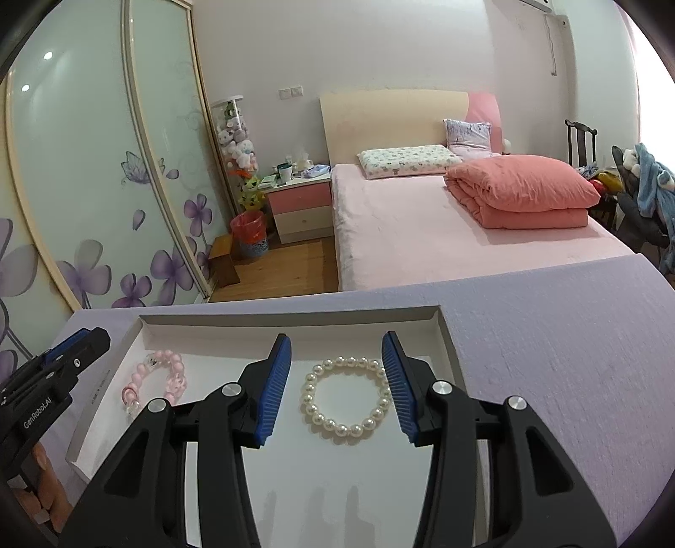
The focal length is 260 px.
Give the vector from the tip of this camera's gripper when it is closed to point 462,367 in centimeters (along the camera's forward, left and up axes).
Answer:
(2.5, -8.4, -2.7)

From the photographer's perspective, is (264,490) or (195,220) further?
(195,220)

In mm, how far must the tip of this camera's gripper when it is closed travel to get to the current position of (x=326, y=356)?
96

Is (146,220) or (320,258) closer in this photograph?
(146,220)

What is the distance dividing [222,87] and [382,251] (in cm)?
186.3

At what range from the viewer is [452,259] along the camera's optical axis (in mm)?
821

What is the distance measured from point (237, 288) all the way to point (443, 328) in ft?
5.225

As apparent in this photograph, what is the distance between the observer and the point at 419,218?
1076 millimetres

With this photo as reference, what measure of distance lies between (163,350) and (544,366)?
1.231ft

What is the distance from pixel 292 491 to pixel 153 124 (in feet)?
5.476

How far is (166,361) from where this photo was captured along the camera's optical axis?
0.218 m

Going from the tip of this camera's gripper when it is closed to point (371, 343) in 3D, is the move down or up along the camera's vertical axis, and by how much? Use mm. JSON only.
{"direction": "down", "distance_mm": 24}

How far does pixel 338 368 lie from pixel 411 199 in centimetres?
118.7

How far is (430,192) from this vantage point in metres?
1.283

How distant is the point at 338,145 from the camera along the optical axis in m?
1.813

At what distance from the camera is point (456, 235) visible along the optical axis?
0.934 metres

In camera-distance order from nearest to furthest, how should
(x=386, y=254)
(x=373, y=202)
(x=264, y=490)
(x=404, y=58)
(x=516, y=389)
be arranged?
(x=264, y=490) → (x=516, y=389) → (x=386, y=254) → (x=373, y=202) → (x=404, y=58)

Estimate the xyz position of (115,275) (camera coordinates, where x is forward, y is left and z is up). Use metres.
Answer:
(0.820, 0.953, -0.010)

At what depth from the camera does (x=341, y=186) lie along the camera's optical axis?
152.0cm

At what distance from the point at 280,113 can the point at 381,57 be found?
2.978 ft

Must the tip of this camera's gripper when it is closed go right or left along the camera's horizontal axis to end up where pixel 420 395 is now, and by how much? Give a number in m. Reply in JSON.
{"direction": "right", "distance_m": 0.025}

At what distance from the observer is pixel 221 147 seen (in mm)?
1657

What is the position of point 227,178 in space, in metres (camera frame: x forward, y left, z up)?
(1.885, 0.889, 0.775)

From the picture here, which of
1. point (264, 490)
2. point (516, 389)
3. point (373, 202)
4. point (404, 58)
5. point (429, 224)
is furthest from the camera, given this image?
point (404, 58)

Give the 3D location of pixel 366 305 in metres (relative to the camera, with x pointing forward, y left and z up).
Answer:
(0.264, -0.030, -0.033)

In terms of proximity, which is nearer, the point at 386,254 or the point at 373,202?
the point at 386,254

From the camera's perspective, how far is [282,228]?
1.904 m
